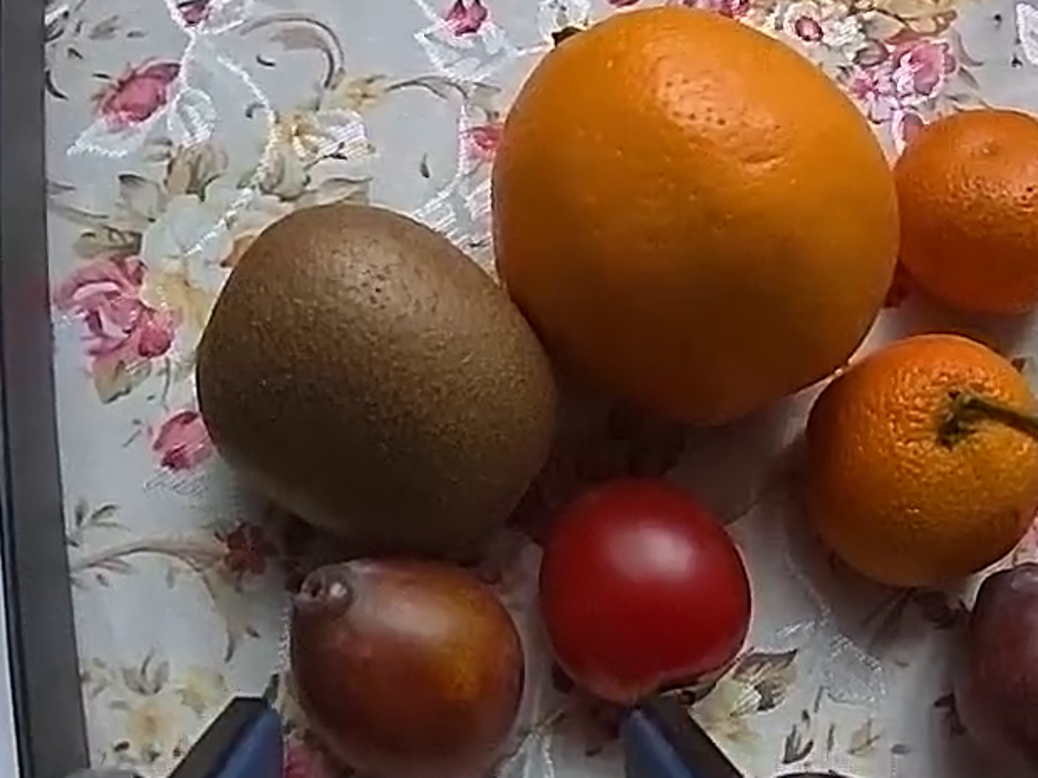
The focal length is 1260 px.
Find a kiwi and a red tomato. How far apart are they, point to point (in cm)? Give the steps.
Kiwi: pixel (374, 384), depth: about 18.1 cm
Red tomato: pixel (644, 589), depth: about 19.0 cm
Offset in the image plane: about 5.1 cm
Depth offset = 19.0 - 18.1 = 0.9 cm
Distance = sqrt(offset in the image plane^2 + depth offset^2) = sqrt(5.1^2 + 0.9^2) = 5.2 cm
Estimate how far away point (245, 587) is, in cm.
21.5
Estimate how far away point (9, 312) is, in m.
0.19
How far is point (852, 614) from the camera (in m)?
0.21
